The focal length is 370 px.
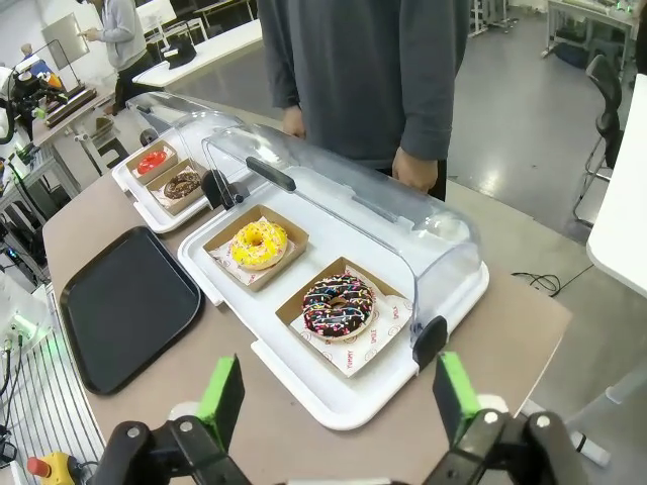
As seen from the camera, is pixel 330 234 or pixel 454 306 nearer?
pixel 454 306

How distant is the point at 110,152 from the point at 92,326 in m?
2.145

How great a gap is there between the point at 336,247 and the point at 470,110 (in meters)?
2.308

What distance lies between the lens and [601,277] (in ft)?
4.197

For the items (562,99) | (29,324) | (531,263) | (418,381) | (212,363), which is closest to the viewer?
(418,381)

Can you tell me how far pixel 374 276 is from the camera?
19.34 inches

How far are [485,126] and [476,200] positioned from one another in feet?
2.521

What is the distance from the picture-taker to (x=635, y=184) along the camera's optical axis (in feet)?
1.770

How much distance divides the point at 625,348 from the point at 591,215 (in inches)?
31.20

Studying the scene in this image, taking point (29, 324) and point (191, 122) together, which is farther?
point (29, 324)

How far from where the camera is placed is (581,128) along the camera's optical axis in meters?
2.025

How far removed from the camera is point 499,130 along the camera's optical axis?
2.151 meters

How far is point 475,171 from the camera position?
1.938 metres

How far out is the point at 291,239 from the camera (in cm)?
59.2

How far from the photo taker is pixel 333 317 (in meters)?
0.455

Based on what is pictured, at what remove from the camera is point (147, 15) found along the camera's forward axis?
9.119 ft

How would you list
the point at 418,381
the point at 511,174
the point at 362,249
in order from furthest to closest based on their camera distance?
the point at 511,174 > the point at 362,249 > the point at 418,381

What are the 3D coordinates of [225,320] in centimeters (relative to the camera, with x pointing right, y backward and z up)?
(-14.8, -53.0, -10.7)

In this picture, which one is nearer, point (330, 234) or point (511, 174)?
point (330, 234)

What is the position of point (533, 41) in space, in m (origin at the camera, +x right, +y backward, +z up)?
(2.420, -3.230, 2.410)

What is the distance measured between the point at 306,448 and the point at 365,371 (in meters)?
0.117

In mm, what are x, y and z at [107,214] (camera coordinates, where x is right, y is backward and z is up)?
(-559, -824, 91)

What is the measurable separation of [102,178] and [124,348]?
694 mm
